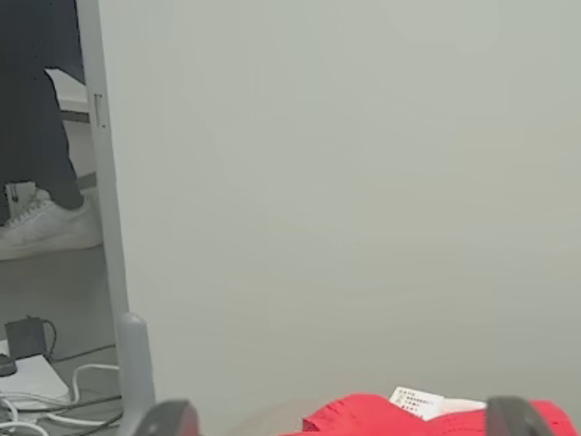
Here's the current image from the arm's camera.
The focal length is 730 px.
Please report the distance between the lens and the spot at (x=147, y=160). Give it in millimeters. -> Maybe 863 mm.
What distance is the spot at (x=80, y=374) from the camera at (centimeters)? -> That's 131.2 cm.
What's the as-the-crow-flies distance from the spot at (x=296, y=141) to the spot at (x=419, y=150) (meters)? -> 0.130 m
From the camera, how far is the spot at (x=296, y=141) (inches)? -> The spot at (x=296, y=141) sits about 30.6 in away.
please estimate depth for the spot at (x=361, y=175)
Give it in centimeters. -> I'd estimate 75.9 cm.
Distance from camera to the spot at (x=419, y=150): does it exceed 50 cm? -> Yep
